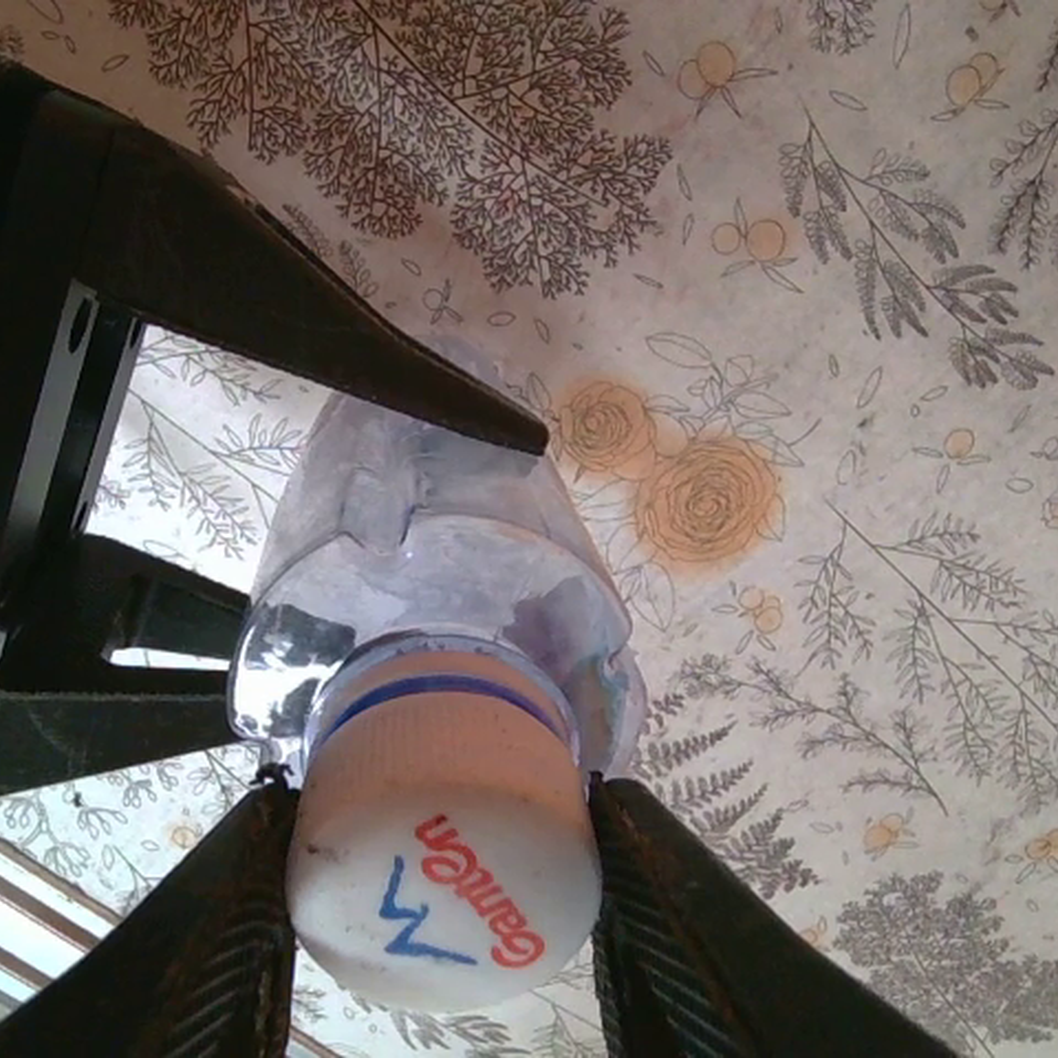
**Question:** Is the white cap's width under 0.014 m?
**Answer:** no

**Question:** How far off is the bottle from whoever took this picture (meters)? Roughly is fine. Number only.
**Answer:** 0.10

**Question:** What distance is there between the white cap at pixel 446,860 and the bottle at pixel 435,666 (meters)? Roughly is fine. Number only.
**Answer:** 0.02

